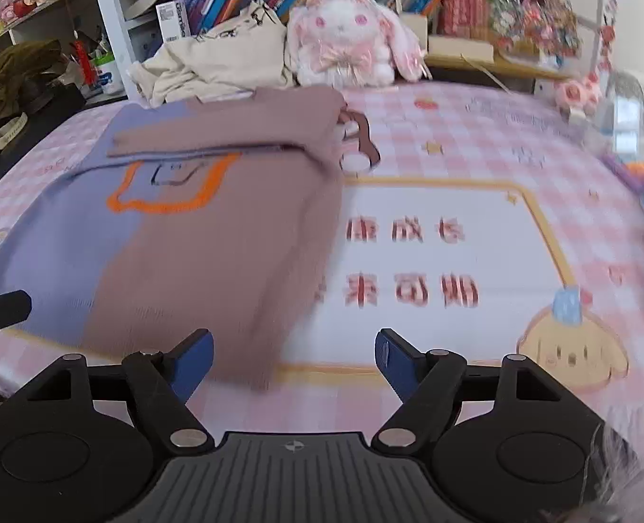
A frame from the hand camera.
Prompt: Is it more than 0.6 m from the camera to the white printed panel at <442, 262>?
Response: No.

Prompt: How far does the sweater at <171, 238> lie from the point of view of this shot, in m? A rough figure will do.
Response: 0.29 m.

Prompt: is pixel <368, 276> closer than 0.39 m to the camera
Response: Yes.

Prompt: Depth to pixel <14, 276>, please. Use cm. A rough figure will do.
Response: 27 cm.

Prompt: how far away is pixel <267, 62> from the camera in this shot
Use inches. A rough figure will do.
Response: 20 in.

